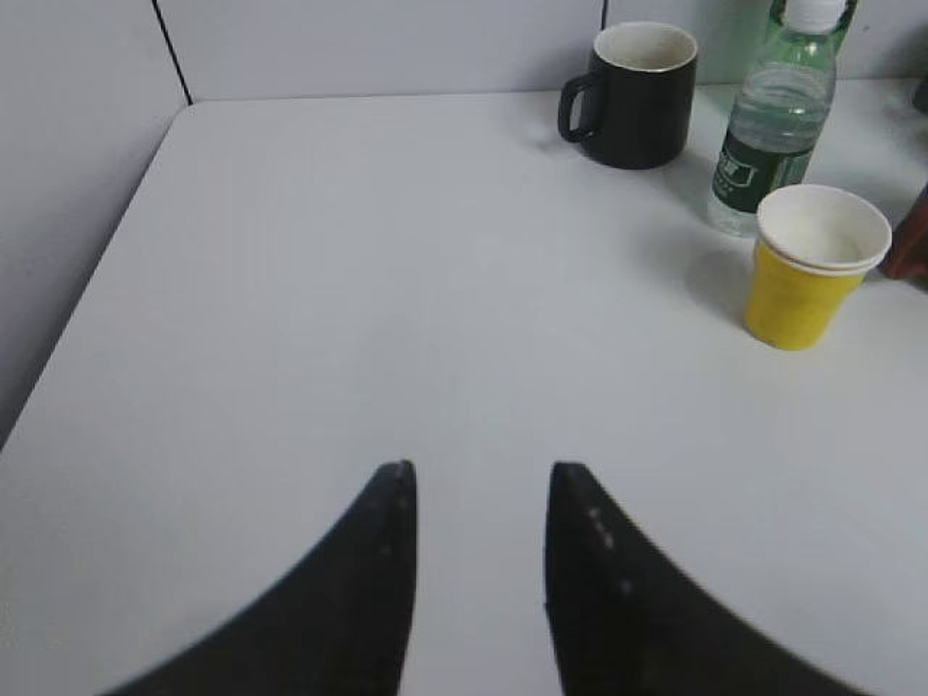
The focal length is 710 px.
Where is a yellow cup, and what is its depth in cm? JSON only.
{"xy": [815, 264], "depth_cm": 39.4}
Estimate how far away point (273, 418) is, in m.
0.427
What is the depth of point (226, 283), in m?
0.511
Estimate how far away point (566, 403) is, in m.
0.427
